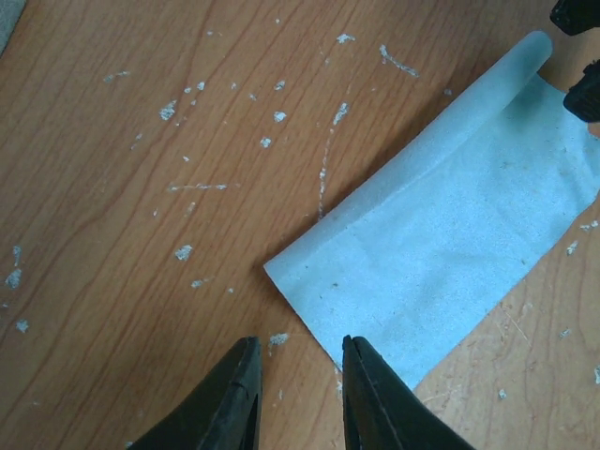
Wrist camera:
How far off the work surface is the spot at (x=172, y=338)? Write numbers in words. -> Zero inches.
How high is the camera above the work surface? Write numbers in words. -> Five inches.
